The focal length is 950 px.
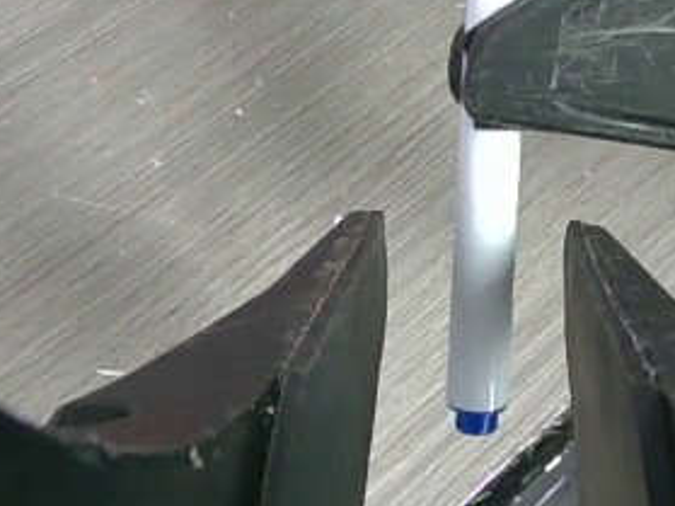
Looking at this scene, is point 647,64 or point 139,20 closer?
point 647,64

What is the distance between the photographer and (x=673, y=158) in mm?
400

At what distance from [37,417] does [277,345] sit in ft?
0.871

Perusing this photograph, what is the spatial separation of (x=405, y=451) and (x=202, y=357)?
28.9 centimetres

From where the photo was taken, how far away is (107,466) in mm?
46

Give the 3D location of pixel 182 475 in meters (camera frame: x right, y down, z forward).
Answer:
(-0.008, 0.011, 0.052)

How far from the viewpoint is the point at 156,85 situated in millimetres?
347

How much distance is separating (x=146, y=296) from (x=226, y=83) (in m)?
0.081

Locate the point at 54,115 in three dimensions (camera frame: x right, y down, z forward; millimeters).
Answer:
(-96, -48, 339)

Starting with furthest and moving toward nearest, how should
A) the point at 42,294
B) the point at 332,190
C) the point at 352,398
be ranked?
the point at 332,190 → the point at 42,294 → the point at 352,398

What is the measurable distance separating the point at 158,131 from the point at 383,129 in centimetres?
8.3

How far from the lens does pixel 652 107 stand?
0.424 feet

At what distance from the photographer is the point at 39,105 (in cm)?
33.8

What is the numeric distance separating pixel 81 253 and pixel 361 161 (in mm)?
104

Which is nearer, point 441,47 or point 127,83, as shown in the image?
point 127,83

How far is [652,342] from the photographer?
0.304 ft

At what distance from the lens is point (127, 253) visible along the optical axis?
13.62 inches

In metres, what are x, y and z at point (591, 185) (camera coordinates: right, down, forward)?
(0.107, -0.028, 0.390)

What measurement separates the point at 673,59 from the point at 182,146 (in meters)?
0.245

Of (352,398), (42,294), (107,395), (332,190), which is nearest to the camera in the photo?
(107,395)

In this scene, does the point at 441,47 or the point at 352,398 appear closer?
the point at 352,398

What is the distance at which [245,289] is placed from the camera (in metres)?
0.356

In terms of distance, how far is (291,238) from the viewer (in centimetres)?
36.0
